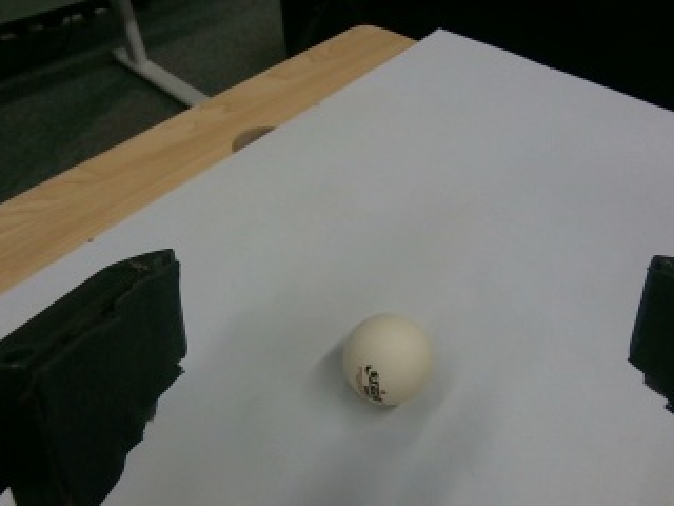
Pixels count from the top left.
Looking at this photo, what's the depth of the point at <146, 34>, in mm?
Estimated at 1853 mm.
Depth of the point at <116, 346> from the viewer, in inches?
It's about 2.7 in away.
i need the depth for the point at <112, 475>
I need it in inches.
The point at <112, 475> sits about 2.7 in away.
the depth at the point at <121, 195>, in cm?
About 33.4 cm from the camera.
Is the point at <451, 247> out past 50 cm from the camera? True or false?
false
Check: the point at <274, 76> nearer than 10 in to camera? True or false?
false
